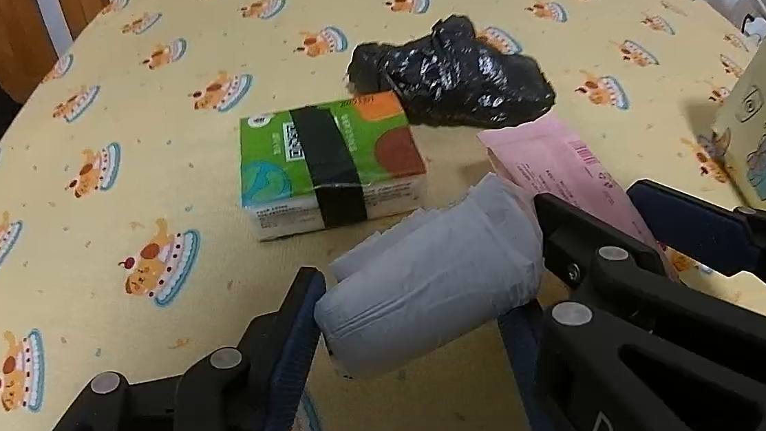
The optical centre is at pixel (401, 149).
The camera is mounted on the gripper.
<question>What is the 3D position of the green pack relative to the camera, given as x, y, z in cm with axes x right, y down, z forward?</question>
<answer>(-4.4, 1.0, 14.9)</answer>
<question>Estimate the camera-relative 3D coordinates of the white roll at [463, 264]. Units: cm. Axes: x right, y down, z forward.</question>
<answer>(1.3, 2.2, 9.8)</answer>
